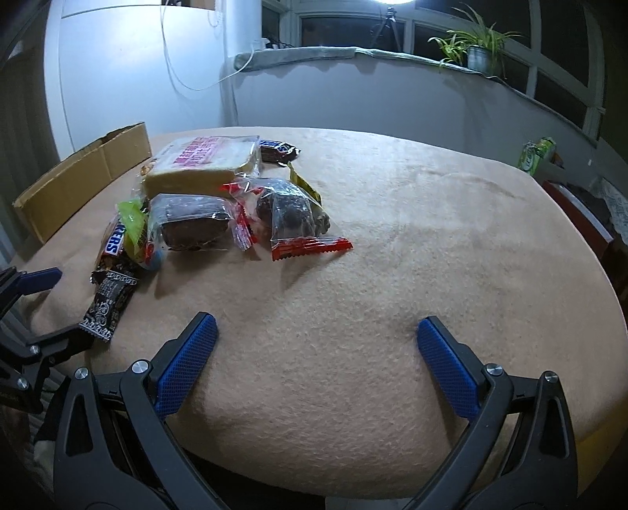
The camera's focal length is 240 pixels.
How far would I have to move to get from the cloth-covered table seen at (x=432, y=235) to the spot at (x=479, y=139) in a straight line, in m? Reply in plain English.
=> It's about 0.753 meters.
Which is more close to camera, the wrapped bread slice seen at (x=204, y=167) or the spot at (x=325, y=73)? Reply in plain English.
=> Closer: the wrapped bread slice seen at (x=204, y=167)
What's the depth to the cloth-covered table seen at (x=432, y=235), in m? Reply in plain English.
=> Depth: 0.163 meters.
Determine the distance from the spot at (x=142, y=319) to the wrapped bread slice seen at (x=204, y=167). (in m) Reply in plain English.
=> Looks like 0.133 meters.
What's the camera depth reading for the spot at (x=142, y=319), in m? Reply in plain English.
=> Around 0.106 meters.
